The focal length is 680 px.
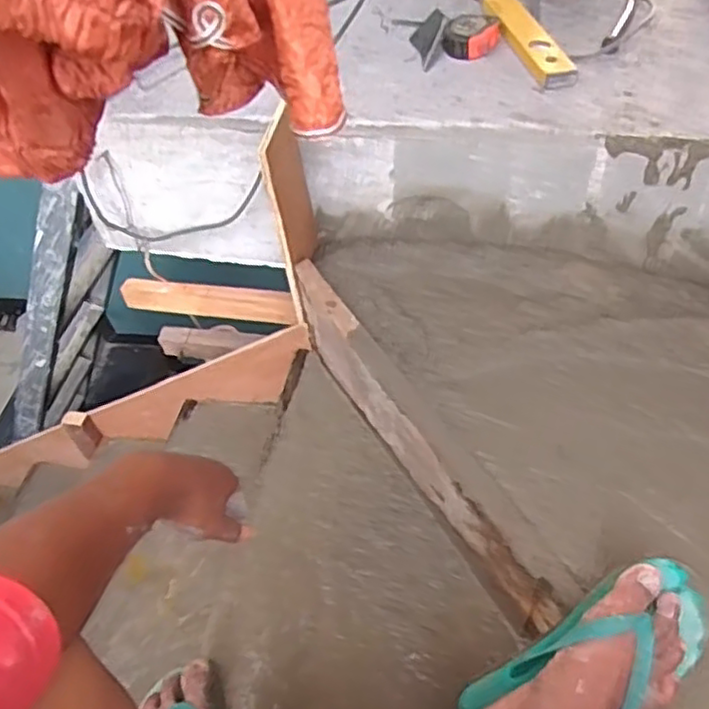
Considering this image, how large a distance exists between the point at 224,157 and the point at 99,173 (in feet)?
0.748

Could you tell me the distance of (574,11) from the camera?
1097 mm

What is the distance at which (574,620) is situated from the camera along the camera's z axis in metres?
0.628

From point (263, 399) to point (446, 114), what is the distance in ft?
1.966

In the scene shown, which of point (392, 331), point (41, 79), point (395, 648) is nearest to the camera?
point (41, 79)

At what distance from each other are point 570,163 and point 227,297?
71.9 centimetres

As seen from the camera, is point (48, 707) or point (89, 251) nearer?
point (48, 707)

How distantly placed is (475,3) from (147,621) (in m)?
1.153

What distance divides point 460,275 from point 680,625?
60.1 centimetres

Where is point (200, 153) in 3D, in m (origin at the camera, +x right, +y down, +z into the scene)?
(-0.239, -0.312, 1.063)

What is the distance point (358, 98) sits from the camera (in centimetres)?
102.4

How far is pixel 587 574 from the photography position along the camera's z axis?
0.700 metres

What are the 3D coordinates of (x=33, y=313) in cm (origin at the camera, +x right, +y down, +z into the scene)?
(-74.1, -9.5, 158.0)

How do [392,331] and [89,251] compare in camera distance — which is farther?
[89,251]

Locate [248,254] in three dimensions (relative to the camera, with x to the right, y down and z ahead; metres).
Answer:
(-0.191, -0.180, 1.234)

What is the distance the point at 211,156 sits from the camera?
41.99 inches

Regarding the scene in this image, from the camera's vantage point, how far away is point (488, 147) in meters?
0.958

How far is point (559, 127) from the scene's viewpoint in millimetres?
916

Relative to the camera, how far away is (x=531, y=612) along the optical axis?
0.777m

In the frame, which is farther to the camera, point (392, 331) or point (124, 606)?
point (124, 606)

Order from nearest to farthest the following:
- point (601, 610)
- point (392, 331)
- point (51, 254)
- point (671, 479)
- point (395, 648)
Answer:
point (601, 610), point (671, 479), point (395, 648), point (392, 331), point (51, 254)

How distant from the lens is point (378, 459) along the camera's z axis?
1.061m

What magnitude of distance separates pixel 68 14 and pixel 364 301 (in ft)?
2.716
